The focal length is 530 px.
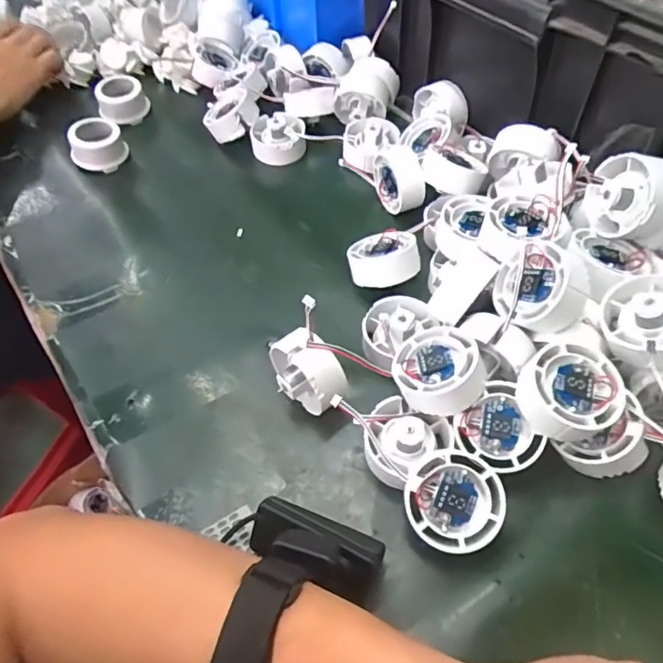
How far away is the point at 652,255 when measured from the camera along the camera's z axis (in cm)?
36.1

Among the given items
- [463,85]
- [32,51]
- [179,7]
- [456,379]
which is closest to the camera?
[456,379]

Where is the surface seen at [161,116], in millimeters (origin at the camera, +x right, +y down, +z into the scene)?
(-203, -257, 627)

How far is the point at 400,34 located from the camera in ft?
1.70

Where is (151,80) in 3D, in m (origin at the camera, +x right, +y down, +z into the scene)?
(-0.218, -0.305, 0.637)

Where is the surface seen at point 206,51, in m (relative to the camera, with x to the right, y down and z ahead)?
(-0.141, -0.318, 0.596)

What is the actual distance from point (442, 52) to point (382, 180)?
0.14 meters

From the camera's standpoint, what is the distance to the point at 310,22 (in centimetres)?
55.3

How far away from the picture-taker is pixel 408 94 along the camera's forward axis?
55.1 centimetres

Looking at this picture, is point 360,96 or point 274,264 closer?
point 274,264

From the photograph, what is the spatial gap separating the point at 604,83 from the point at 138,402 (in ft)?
1.39

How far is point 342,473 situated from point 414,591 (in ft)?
0.26

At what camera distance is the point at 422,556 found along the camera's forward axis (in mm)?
307

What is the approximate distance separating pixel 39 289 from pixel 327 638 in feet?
1.24

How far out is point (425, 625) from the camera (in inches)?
11.13

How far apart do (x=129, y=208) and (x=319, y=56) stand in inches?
9.95

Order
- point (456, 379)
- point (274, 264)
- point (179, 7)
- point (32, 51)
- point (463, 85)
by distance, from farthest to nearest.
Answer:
point (179, 7)
point (32, 51)
point (463, 85)
point (274, 264)
point (456, 379)

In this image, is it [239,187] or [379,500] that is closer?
[379,500]

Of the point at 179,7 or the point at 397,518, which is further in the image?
the point at 179,7

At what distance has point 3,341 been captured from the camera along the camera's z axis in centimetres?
79.1

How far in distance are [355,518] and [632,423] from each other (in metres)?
0.17

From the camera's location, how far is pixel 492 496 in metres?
0.29

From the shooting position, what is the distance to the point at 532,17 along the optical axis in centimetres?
38.6
